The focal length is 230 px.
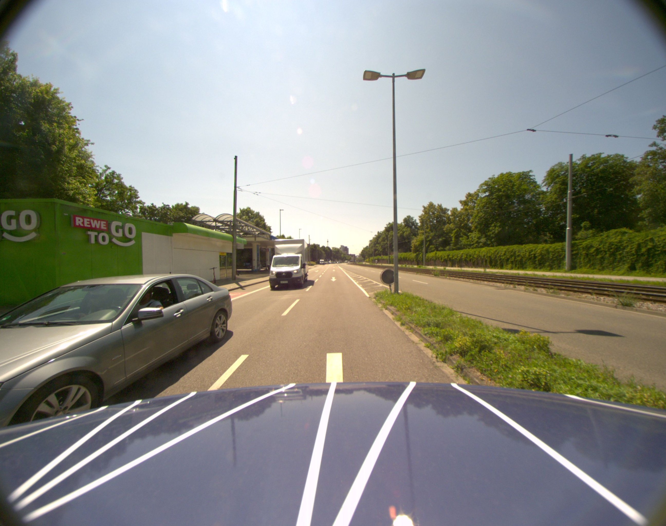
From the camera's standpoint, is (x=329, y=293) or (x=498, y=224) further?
(x=498, y=224)

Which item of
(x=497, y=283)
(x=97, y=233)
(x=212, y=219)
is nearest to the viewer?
(x=97, y=233)

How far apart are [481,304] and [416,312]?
4048 mm

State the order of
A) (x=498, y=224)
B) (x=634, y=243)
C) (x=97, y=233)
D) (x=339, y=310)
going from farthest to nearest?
1. (x=498, y=224)
2. (x=634, y=243)
3. (x=97, y=233)
4. (x=339, y=310)

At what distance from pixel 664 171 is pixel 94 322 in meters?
34.5

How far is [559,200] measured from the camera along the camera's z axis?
90.3 ft

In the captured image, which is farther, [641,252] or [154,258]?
[641,252]

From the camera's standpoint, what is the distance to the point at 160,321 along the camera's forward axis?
3.29 metres

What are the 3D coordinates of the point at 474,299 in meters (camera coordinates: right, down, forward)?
(5.77, 1.37, 9.64)

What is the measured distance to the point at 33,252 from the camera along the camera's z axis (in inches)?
317

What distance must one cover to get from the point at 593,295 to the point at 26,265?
2168cm

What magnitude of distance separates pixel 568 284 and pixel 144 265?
23.6 m

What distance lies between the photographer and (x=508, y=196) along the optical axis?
34.6 metres

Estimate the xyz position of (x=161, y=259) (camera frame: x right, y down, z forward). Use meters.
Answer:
(-9.64, -0.36, 13.08)

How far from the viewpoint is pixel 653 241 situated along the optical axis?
1553cm

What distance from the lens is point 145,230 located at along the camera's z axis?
1199cm

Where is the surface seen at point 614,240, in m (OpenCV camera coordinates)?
(21.19, -1.87, 17.67)

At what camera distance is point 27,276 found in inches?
318

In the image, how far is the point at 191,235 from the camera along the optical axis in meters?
14.5

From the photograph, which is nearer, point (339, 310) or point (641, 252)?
point (339, 310)

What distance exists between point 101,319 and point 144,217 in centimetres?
5302

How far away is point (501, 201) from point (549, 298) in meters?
32.2

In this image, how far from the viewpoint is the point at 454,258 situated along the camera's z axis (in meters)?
40.5
